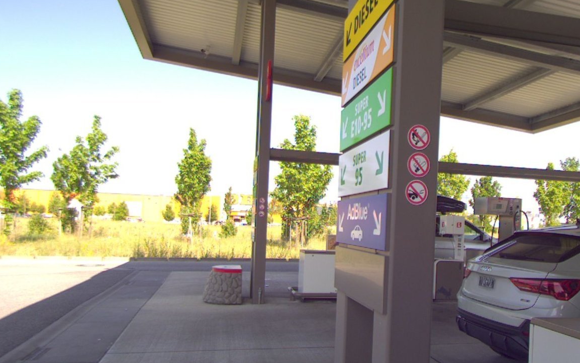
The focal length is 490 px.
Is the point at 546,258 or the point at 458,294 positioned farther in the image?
the point at 458,294

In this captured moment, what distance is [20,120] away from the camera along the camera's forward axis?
22637 millimetres

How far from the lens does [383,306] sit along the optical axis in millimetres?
8222

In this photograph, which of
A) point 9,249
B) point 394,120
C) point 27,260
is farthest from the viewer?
point 9,249

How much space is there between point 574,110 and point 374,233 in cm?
1435

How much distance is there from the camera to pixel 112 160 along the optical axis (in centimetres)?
2565

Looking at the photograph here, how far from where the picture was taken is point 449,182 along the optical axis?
82.8ft

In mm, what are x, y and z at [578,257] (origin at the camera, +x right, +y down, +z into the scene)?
(2503, 622, 4113)

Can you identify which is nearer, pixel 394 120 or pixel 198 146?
pixel 394 120

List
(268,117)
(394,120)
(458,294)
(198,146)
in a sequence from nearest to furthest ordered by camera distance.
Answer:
(394,120), (458,294), (268,117), (198,146)

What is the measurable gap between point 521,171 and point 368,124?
31.3ft

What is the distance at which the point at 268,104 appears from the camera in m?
9.15

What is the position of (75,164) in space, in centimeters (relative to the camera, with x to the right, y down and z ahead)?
(-1084, -77, 2590)

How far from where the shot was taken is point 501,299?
435 centimetres

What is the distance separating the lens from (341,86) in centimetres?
273

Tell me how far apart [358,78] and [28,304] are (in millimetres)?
7214

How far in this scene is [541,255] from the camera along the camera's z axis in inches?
168

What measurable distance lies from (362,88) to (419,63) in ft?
1.28

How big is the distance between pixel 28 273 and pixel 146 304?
5.43 metres

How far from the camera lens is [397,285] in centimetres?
988

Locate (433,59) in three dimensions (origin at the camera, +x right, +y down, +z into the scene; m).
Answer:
(0.59, -0.48, 2.05)

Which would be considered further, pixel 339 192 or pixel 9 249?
pixel 9 249

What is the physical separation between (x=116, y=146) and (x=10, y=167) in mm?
5694
